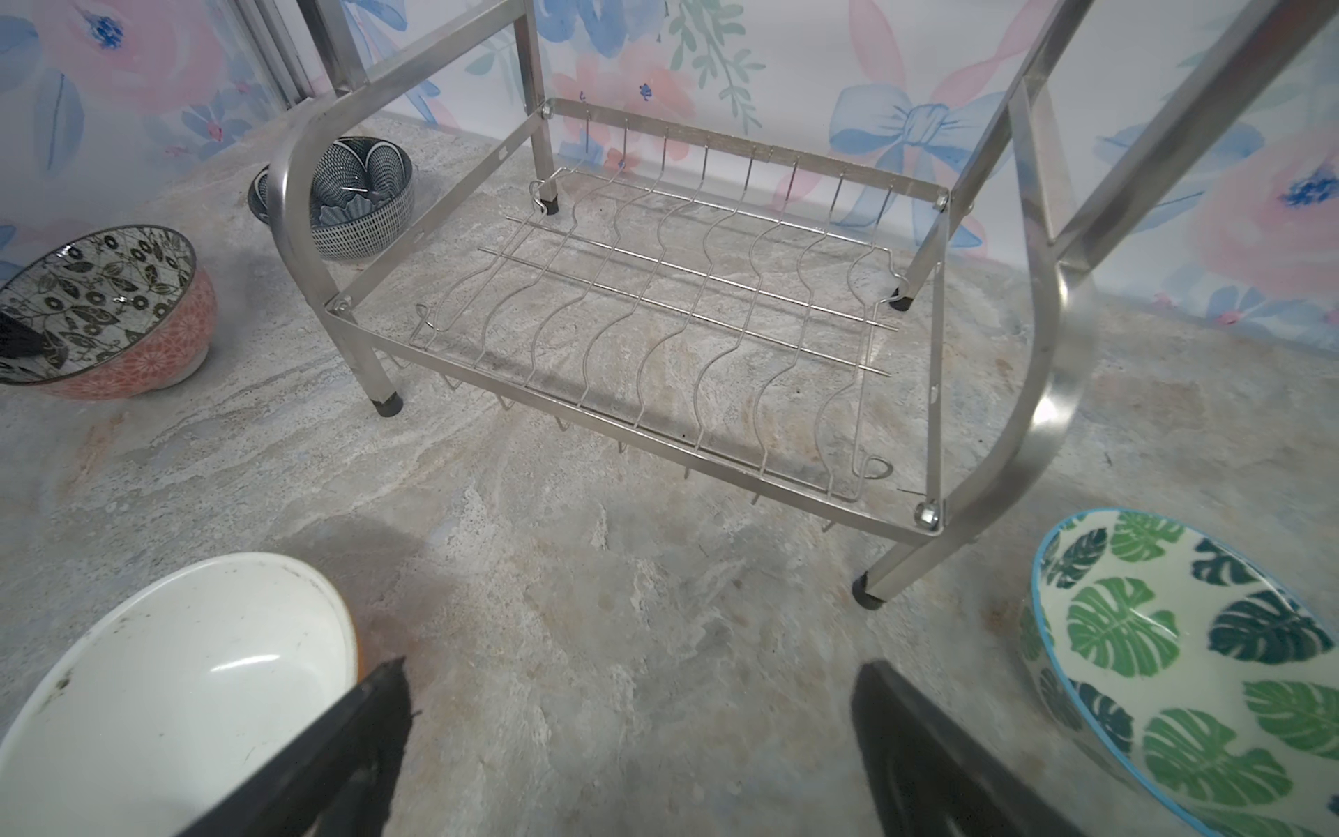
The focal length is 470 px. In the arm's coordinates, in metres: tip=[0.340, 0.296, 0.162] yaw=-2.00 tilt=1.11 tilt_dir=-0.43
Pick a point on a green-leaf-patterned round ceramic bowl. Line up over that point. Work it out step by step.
Green-leaf-patterned round ceramic bowl: pixel (1183, 664)
Where the gripper would land: (623, 746)
Gap right in the image: about 0.265 m
Gap up in the image: about 0.029 m
Image right, in the arm's axes = (cos(yaw), sin(yaw)) = (cos(-2.00), sin(-2.00)) = (-0.416, -0.909)
Image up, in the arm's axes = (-sin(yaw), cos(yaw)) = (0.909, -0.416)
Move = gap right * image right + gap up * image up = 0.265 * (-0.416, -0.909) + 0.029 * (0.909, -0.416) = (-0.084, -0.253) m
Goal = tip + move = (0.340, 0.296) + (-0.084, -0.253) = (0.256, 0.043) m
Length of the move = sqrt((-0.084)^2 + (-0.253)^2) = 0.267 m
Lined up already (within 0.02 m)? 0.267 >= 0.02, so no
